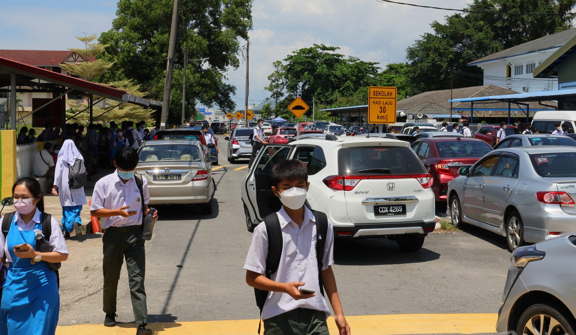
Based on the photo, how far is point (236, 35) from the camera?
55.2 metres

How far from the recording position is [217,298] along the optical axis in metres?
7.65

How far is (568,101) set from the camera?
37288mm

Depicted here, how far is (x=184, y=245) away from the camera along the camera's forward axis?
11.1 m

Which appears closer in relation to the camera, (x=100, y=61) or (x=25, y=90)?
(x=25, y=90)

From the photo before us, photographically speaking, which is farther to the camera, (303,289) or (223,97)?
(223,97)

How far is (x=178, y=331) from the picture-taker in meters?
6.40

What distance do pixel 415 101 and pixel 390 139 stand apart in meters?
49.7

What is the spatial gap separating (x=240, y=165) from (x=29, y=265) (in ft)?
87.4

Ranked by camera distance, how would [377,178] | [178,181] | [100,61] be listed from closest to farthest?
[377,178], [178,181], [100,61]

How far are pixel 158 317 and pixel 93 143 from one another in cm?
1929

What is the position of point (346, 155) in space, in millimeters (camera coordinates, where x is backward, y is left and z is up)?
(-9376, -853, 177)

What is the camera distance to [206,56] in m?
55.5

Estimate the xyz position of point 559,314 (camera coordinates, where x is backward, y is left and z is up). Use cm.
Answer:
(-462, -197, -106)

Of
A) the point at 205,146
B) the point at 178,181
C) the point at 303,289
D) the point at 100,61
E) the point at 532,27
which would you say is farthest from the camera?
the point at 532,27

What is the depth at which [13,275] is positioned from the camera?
4.60m

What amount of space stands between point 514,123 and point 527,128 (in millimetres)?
22161

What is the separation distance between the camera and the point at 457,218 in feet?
40.6

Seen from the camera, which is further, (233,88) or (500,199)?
(233,88)

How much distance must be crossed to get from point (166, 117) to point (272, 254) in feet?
69.8

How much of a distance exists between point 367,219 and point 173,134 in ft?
45.6

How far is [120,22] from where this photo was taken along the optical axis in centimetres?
5326

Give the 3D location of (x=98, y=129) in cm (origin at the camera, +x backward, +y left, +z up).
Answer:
(-2877, 838, 169)
